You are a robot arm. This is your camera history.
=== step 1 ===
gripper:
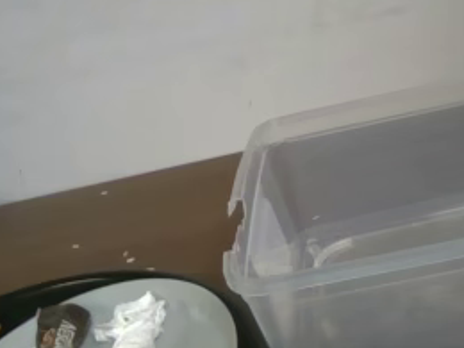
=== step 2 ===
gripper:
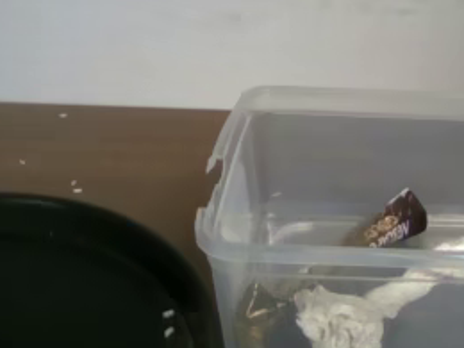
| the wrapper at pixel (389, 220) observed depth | 15.0 in |
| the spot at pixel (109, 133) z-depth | 23.8 in |
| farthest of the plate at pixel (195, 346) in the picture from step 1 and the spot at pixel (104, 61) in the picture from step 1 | the spot at pixel (104, 61) in the picture from step 1 |
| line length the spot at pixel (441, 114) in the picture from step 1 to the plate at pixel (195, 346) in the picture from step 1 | 9.0 in |
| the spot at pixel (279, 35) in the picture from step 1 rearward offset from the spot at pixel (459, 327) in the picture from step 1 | 13.1 in |
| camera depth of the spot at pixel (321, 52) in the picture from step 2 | 23.3 in |
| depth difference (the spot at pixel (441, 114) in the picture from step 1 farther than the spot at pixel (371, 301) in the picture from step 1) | 5.5 in |
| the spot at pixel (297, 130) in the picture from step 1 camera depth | 15.8 in |
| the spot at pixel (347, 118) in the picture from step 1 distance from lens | 15.7 in |
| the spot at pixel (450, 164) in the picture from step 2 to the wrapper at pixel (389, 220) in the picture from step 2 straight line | 2.8 in |
